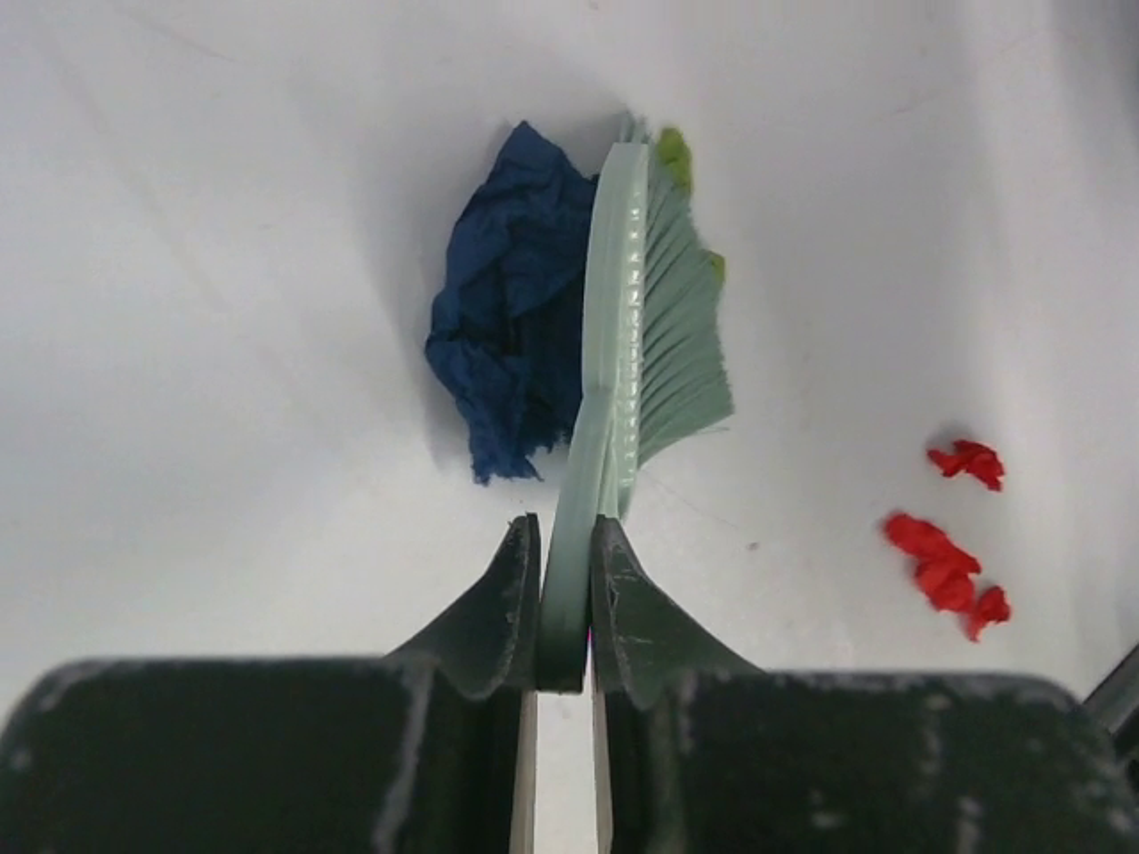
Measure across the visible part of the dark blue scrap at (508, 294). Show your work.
Real size: about 11.3 cm
Opposite edges: (496, 475), (520, 125)
Size in the image = sqrt((520 - 496)^2 + (475 - 125)^2) = 351 px
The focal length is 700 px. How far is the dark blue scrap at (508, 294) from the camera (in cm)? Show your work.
Depth = focal length * real size / size in the image = 700 * 11.3 / 351 = 22.5 cm
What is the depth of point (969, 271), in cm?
33.5
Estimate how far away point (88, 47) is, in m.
0.172
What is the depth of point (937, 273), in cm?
32.5
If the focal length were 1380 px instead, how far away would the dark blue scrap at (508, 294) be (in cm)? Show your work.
Depth = focal length * real size / size in the image = 1380 * 11.3 / 351 = 44.4 cm
